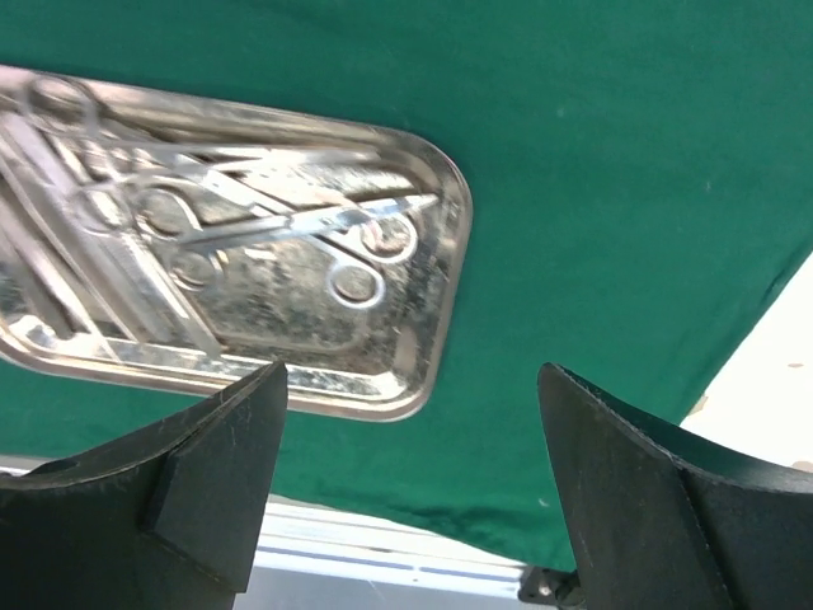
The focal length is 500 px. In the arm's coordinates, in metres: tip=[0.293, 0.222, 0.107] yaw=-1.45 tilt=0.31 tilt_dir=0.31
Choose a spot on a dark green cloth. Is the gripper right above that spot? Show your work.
Dark green cloth: at (628, 139)
Spot straight below the gripper: (427, 240)
Offset right in the image ≈ 0.080 m
Offset up in the image ≈ 0.048 m
Image right, in the arm's axes = (cos(yaw), sin(yaw)) = (cos(-1.45), sin(-1.45)) = (0.121, -0.993)
Image up, in the arm's axes = (-sin(yaw), cos(yaw)) = (0.993, 0.121)
Move = offset right * image right + offset up * image up = 0.080 * (0.121, -0.993) + 0.048 * (0.993, 0.121) = (0.057, -0.074) m
Goal = tip + move = (0.293, 0.222) + (0.057, -0.074) = (0.350, 0.148) m
Distance to move = sqrt(0.057^2 + (-0.074)^2) = 0.093 m
Lined up (within 0.02 m)? 0.093 >= 0.02, so no
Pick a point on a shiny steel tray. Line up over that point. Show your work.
Shiny steel tray: at (187, 244)
Spot straight below the gripper: (427, 240)
Offset right in the image ≈ -0.113 m
Offset up in the image ≈ -0.004 m
Image right, in the arm's axes = (cos(yaw), sin(yaw)) = (cos(-1.45), sin(-1.45)) = (0.121, -0.993)
Image up, in the arm's axes = (-sin(yaw), cos(yaw)) = (0.993, 0.121)
Move = offset right * image right + offset up * image up = -0.113 * (0.121, -0.993) + (-0.004) * (0.993, 0.121) = (-0.018, 0.112) m
Goal = tip + move = (0.293, 0.222) + (-0.018, 0.112) = (0.275, 0.334) m
Distance to move = sqrt((-0.018)^2 + 0.112^2) = 0.113 m
Lined up to begin with (within 0.02 m)? 0.113 >= 0.02, so no
